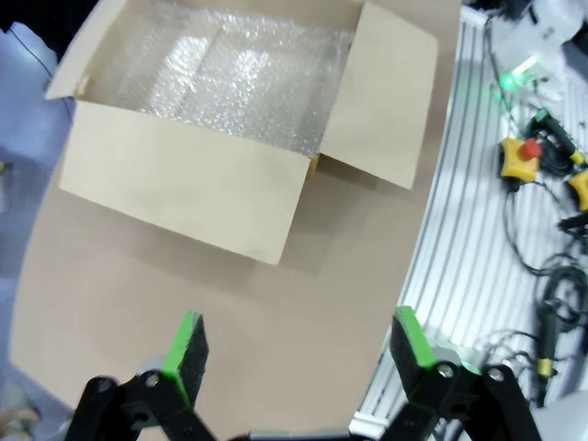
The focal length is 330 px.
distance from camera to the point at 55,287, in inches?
approx. 17.4 in
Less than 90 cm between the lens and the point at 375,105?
yes
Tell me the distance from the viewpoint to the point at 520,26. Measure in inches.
approx. 21.5 in
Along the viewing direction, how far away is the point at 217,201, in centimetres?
approx. 37.5 cm
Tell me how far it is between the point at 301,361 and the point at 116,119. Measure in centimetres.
approx. 40.7 cm
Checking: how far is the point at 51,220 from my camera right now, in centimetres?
approx. 45.6 cm
